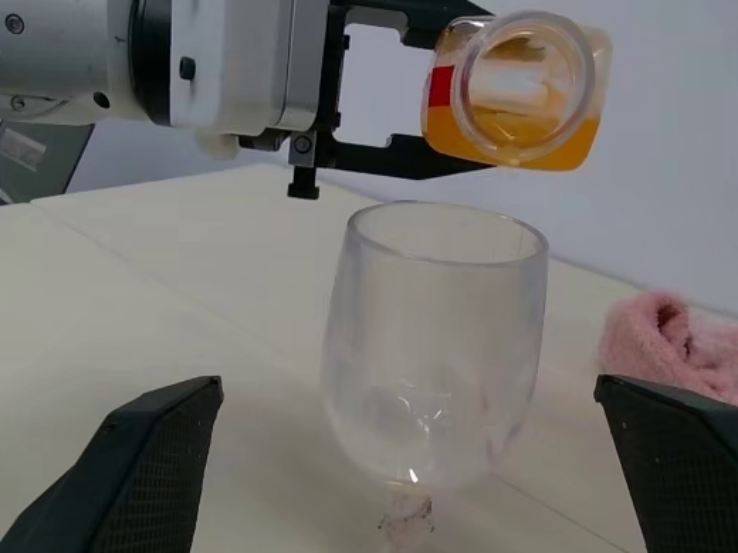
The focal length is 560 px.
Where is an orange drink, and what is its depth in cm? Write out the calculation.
Location: (518, 145)
Edge pixels: (426, 78), (605, 98)
Size in the image = √((605 - 426)² + (98 - 78)²) = 180 px
Physical size ≈ 5.3 cm
Depth = focal length × physical size / size in the image = 560 × 5.3 / 180 = 16.5 cm
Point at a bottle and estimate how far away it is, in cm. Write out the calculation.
Location: (515, 94)
Edge pixels: (427, 77), (603, 99)
Size in the image = √((603 - 427)² + (99 - 77)²) = 177 px
Physical size ≈ 5.2 cm
Depth = focal length × physical size / size in the image = 560 × 5.2 / 177 = 16.5 cm
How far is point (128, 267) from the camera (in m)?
0.532
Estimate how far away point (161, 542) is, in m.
0.073
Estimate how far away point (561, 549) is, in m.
0.287
